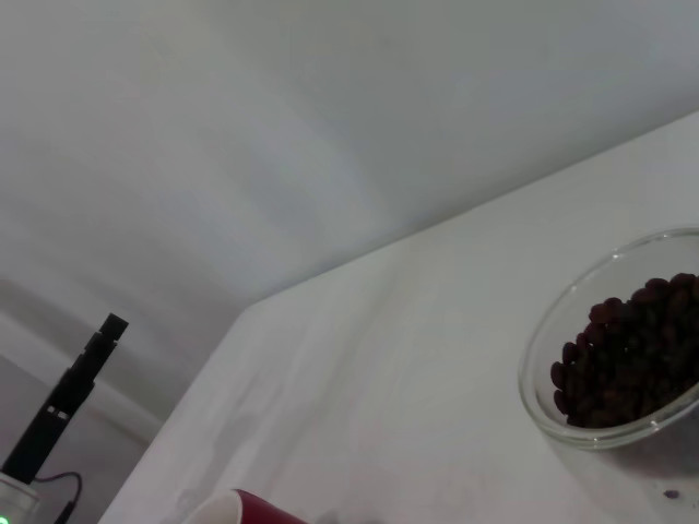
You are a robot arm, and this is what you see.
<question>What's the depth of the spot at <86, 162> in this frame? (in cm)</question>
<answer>Around 75.6 cm</answer>
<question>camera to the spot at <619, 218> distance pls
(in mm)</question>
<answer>Around 375 mm</answer>
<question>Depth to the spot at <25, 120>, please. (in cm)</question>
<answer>Around 74.1 cm</answer>
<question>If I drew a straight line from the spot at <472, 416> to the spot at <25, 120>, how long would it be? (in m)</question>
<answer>Around 0.624 m</answer>
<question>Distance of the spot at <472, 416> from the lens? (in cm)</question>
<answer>Around 35.8 cm</answer>
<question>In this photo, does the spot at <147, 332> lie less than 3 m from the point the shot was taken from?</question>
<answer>Yes</answer>
